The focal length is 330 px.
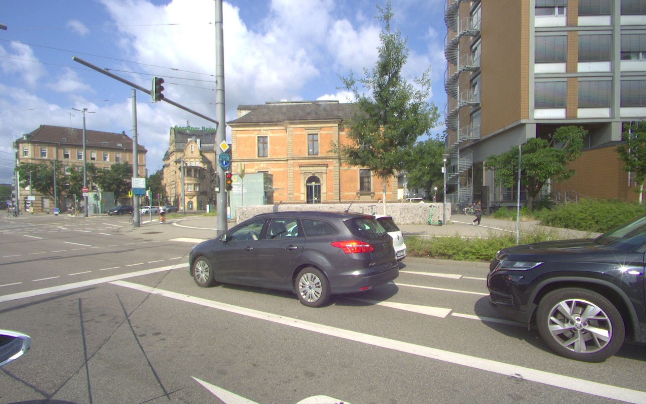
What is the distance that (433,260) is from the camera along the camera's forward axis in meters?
9.41

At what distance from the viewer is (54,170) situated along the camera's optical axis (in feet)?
218

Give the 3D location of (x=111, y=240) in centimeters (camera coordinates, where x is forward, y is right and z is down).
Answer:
(1686, -1079, 158)

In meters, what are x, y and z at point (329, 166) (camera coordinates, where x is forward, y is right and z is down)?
(38.96, 0.73, -4.76)

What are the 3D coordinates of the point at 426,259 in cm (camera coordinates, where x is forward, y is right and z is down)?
(954, 297, 142)

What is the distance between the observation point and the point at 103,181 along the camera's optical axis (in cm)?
7486

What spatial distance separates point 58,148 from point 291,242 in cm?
9440

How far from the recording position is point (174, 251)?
40.5 feet

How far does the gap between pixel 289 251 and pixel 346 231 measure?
1.04m

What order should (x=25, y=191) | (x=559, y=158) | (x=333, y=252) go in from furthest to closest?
1. (x=25, y=191)
2. (x=559, y=158)
3. (x=333, y=252)

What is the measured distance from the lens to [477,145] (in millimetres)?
36264

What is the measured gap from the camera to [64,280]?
23.5ft

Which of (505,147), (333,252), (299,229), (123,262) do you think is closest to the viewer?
(333,252)

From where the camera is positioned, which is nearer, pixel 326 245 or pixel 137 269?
pixel 326 245

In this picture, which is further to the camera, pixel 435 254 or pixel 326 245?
pixel 435 254

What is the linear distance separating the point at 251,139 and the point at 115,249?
28758 mm

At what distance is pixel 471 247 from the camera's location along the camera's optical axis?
9.38m

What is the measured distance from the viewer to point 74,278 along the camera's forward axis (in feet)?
24.3

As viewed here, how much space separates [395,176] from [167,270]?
7.80 m

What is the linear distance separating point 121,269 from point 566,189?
1251 inches

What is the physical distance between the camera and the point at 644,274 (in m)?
3.07

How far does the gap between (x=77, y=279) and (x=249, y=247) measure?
4473 millimetres

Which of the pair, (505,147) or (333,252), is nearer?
(333,252)
